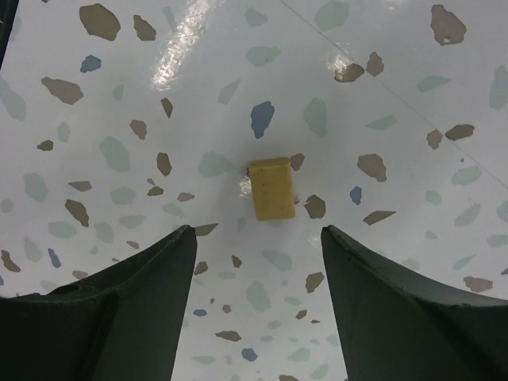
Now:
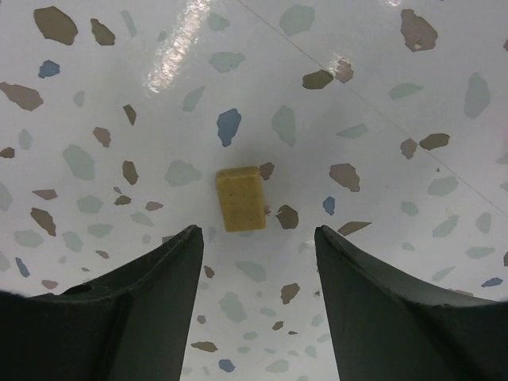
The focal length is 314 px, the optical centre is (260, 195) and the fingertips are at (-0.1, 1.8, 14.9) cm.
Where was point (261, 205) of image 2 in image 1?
[291, 194]
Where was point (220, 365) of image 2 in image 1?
[243, 354]
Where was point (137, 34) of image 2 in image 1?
[177, 30]
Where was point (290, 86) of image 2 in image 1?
[322, 80]
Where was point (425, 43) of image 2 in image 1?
[453, 37]
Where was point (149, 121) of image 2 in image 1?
[185, 114]
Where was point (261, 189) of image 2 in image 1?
[291, 179]
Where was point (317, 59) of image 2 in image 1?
[349, 53]
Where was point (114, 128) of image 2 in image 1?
[150, 121]
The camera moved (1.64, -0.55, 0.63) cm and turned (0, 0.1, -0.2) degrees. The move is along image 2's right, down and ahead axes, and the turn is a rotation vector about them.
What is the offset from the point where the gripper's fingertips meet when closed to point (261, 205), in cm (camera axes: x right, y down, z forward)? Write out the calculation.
Match in image 1: (291, 194)
Lens distortion: small
Without the rotation = (291, 194) rotated by (0, -0.1, 0.2) degrees = (290, 194)
Shift in x = 290 - 261 = 29 px
Pixels from centre = 290 - 260 = 30 px
Depth = (focal length · move right - pixels from centre · move ahead) / shift = (314 · 1.64 - 30 · 0.63) / 29 = (514.96 - 18.9) / 29 = 496.06 / 29 = 17.1 cm
Right of the camera = (x - centre x) · depth / focal length = (261 - 260) · 17.1 / 314 = 0.1 cm
Down from the camera = (y - centre y) · depth / focal length = (205 - 195) · 17.1 / 314 = 0.5 cm
Offset = (right, down, depth) - fingertips = (0.1, 0.5, 17.1) - (-0.1, 1.8, 14.9) = (0.2, -1.3, 2.2) cm
Between the fingers? no
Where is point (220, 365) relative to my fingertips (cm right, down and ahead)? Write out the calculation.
Match in image 1: (243, 354)
Lens distortion: small
Without the rotation = (243, 354) rotated by (0, -0.1, 0.2) degrees = (242, 354)
Shift in x = 242 - 220 = 22 px
Pixels from centre = 242 - 260 = -18 px
Depth = (focal length · move right - pixels from centre · move ahead) / shift = (314 · 1.64 - (-18) · 0.63) / 22 = (514.96 - (-11.34)) / 22 = 526.3 / 22 = 23.9 cm
Right of the camera ≈ -3.1 cm
Down from the camera ≈ 13.1 cm
Offset = (right, down, depth) - fingertips = (-3.1, 13.1, 23.9) - (-0.1, 1.8, 14.9) = (-3.0, 11.3, 9.0) cm
Between the fingers? no
